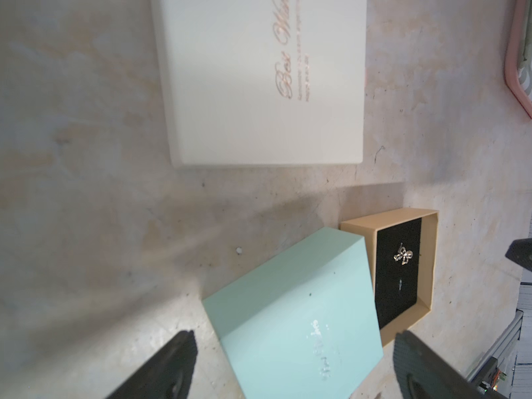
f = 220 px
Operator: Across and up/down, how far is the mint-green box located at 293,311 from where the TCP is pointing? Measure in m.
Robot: 0.002 m to the right, 0.000 m up.
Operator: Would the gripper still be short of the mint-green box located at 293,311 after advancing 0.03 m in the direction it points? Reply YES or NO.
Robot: NO.
